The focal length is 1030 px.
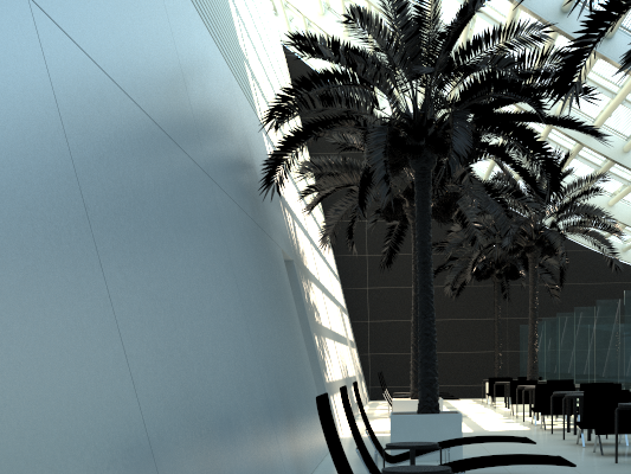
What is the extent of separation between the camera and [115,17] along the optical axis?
317 inches

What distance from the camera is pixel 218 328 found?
8.67 metres

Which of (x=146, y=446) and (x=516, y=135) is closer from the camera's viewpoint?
(x=146, y=446)

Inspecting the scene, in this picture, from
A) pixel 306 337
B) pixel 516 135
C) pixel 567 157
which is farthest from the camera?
pixel 567 157

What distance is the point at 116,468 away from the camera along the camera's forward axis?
4.72 m

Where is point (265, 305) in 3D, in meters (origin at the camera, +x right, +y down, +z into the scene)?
(-0.60, 0.81, 12.60)

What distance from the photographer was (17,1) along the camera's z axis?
5507 millimetres

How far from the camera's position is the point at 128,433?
5092mm

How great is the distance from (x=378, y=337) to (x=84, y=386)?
115 ft

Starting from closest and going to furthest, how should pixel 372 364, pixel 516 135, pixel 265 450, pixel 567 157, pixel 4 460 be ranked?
pixel 4 460, pixel 265 450, pixel 516 135, pixel 567 157, pixel 372 364

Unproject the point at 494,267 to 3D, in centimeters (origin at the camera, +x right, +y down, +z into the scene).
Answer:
(611, 98, 3585)

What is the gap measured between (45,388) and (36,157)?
129 cm

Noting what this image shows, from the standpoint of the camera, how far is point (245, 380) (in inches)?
368

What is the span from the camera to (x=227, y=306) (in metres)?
9.54

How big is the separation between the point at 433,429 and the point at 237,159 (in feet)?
14.3

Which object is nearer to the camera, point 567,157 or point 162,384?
point 162,384

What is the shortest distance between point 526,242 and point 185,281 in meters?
21.0

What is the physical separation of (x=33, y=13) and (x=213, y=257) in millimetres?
3994

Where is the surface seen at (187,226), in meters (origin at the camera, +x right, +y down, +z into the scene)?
(-1.01, -0.06, 8.58)

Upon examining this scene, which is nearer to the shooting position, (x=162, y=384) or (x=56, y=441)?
(x=56, y=441)

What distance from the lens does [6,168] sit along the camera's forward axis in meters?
4.53

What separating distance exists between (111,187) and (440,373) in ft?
110

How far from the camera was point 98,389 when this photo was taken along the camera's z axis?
4832 millimetres
